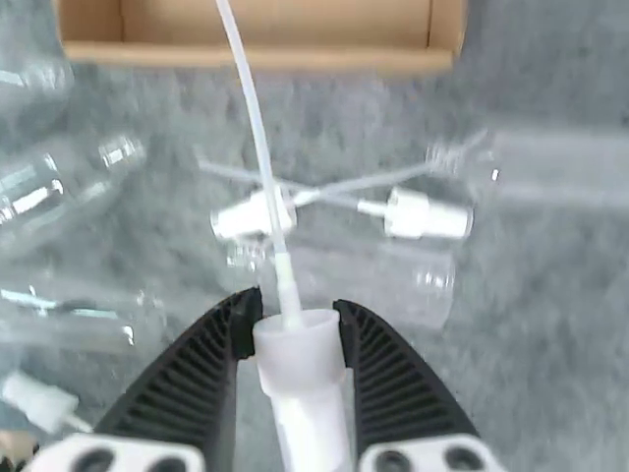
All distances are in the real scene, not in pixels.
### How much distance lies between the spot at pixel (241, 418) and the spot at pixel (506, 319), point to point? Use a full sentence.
The segment joining the spot at pixel (241, 418) and the spot at pixel (506, 319) has a length of 6.7 inches.

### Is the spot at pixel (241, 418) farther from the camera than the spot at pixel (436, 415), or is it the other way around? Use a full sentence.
Seen from the camera, of the spot at pixel (241, 418) and the spot at pixel (436, 415) the further one is the spot at pixel (241, 418).

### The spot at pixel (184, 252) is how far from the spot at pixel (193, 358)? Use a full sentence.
The distance from the spot at pixel (193, 358) to the spot at pixel (184, 252) is 6.3 inches.

